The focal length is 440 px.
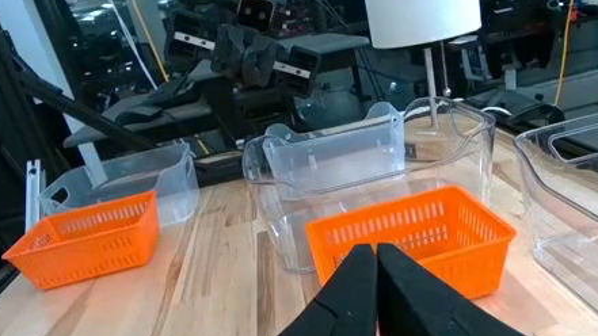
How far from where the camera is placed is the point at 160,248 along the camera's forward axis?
0.561 m

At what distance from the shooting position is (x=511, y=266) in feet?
1.211

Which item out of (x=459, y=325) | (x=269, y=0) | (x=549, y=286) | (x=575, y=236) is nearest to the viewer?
(x=459, y=325)

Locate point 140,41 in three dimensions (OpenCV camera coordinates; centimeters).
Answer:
(-121.3, -97.4, 350.8)

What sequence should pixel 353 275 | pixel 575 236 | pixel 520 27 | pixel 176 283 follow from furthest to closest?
1. pixel 520 27
2. pixel 176 283
3. pixel 575 236
4. pixel 353 275

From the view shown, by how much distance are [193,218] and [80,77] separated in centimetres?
343.5

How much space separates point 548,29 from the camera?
2.331 m

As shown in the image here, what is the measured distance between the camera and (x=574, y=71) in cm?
400.4

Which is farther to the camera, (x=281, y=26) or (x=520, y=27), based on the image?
(x=520, y=27)

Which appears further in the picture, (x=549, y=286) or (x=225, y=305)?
(x=225, y=305)

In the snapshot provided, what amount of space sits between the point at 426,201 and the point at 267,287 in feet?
0.570

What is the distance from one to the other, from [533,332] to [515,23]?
2459 millimetres

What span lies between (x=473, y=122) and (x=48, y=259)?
0.594m

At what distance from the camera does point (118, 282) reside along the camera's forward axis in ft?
1.650

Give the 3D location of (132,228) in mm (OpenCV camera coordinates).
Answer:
(-186, 68, 506)

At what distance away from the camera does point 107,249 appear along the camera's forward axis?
0.512 m

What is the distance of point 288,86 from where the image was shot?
0.600 metres

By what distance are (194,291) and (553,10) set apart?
253.0 cm

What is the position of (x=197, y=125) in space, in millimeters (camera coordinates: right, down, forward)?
(-251, -106, 1122)

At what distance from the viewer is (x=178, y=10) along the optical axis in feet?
1.780

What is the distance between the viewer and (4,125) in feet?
2.272

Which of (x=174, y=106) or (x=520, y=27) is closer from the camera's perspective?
(x=174, y=106)

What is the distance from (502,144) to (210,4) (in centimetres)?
44.7
